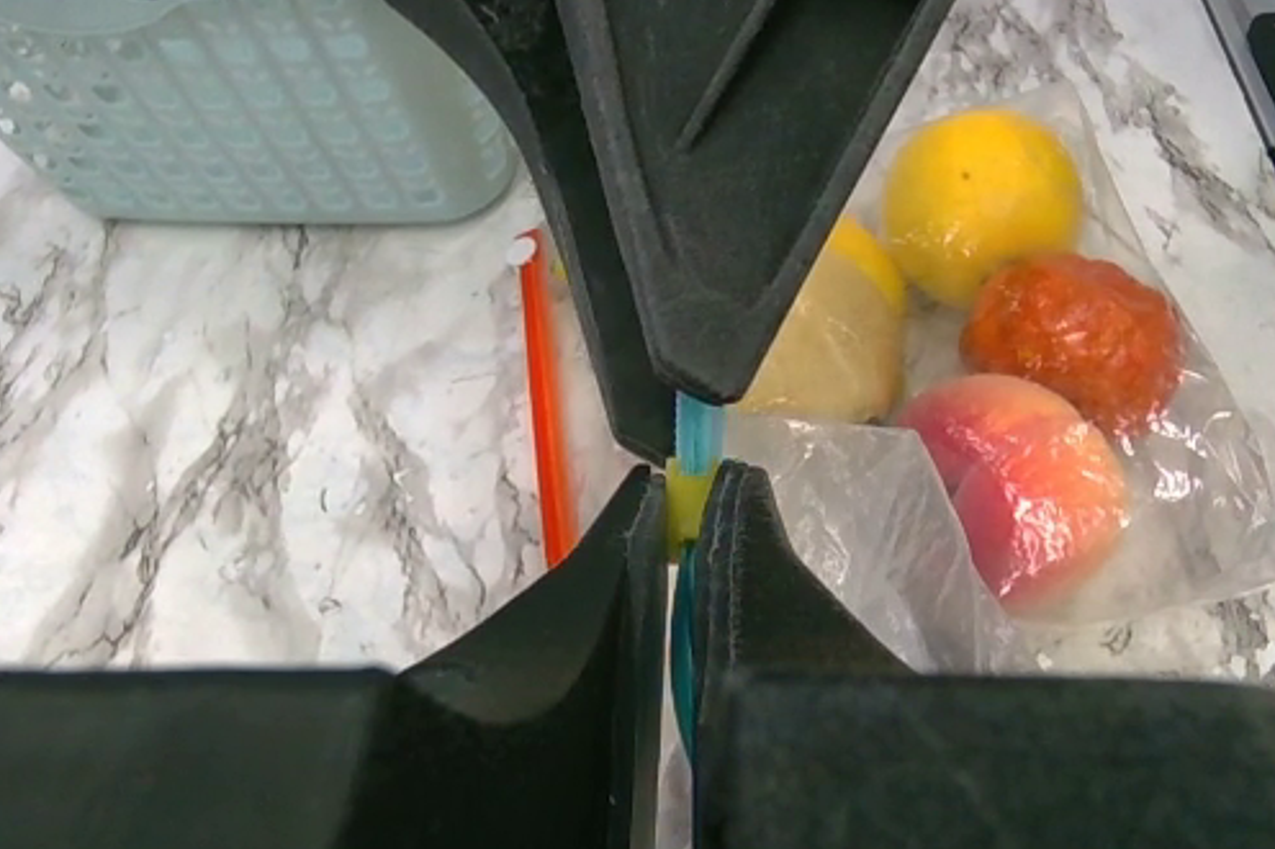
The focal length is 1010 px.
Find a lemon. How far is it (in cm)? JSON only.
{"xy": [980, 196], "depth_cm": 38.4}
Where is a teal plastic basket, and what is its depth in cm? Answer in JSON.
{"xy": [186, 50], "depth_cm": 38.1}
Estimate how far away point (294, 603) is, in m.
0.385
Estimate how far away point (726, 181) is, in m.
0.142
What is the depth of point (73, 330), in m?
0.468
